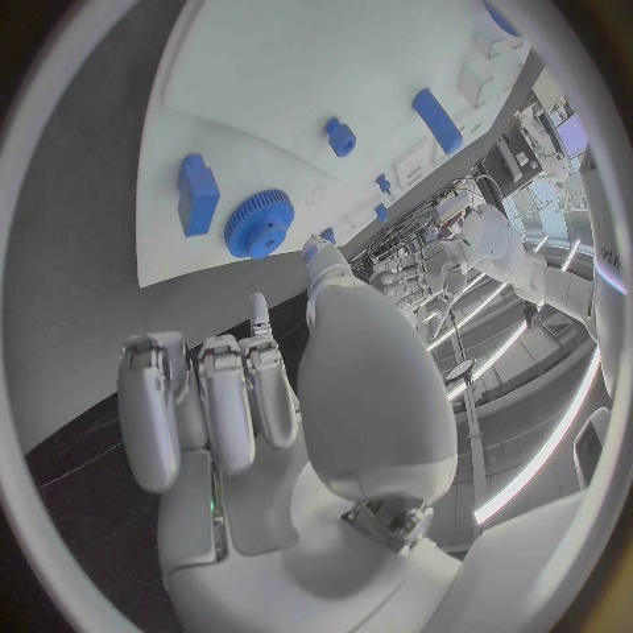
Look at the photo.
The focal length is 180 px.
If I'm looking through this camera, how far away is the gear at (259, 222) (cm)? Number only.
12.1
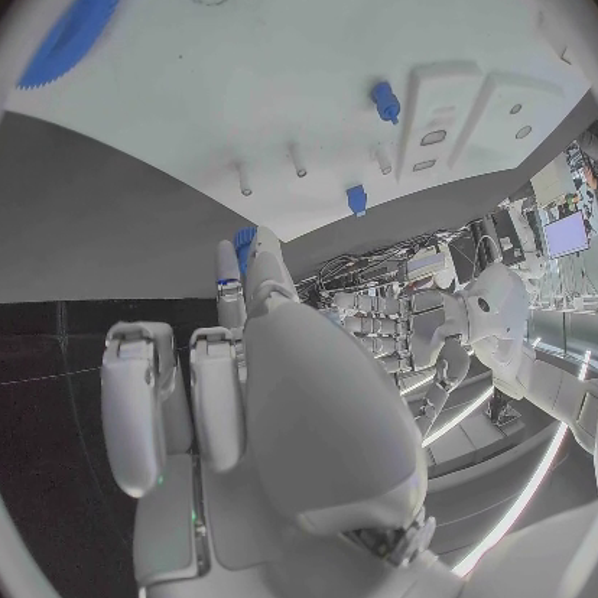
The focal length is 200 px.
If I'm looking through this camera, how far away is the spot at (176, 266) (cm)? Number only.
25.8
